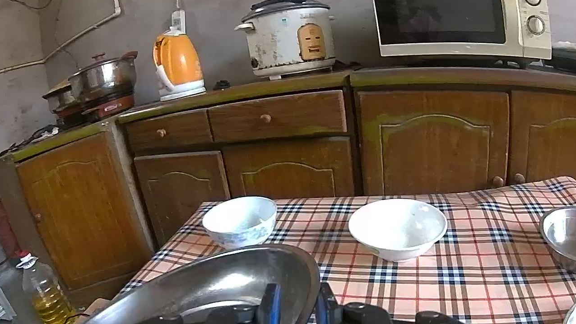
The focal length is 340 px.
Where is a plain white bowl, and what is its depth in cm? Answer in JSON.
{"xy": [398, 229], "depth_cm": 54.7}
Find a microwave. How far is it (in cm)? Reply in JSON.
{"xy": [455, 10], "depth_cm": 64.6}
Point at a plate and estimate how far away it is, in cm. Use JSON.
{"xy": [220, 283], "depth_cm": 21.7}
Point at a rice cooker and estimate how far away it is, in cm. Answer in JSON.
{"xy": [288, 39], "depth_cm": 88.4}
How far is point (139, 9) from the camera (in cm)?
131.5
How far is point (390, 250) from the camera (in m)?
0.45
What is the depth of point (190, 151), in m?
0.98
